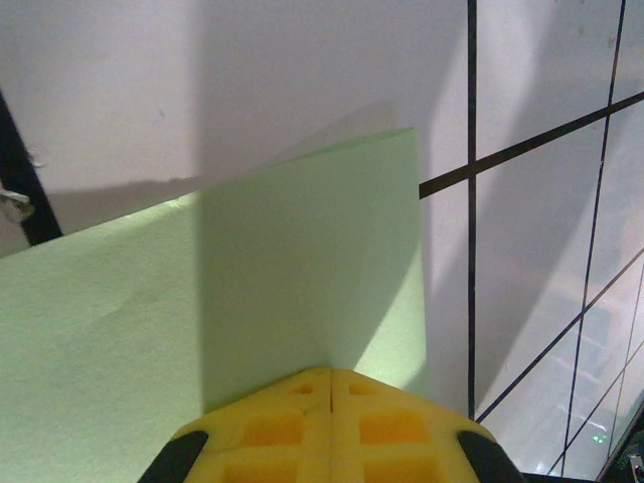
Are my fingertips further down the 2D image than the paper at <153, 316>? yes
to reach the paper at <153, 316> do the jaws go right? no
